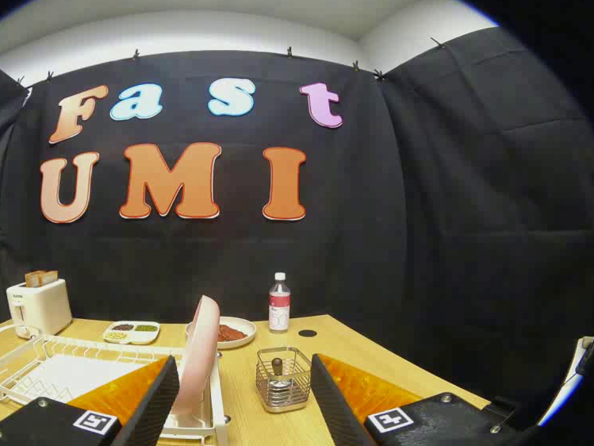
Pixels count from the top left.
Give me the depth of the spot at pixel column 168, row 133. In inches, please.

31.6

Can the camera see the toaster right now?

Yes.

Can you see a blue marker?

No.

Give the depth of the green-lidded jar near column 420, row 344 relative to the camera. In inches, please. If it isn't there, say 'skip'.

skip

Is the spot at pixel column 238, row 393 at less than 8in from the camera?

No.

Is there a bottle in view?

Yes.

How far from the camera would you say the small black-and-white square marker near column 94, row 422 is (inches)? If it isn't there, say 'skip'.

1.5

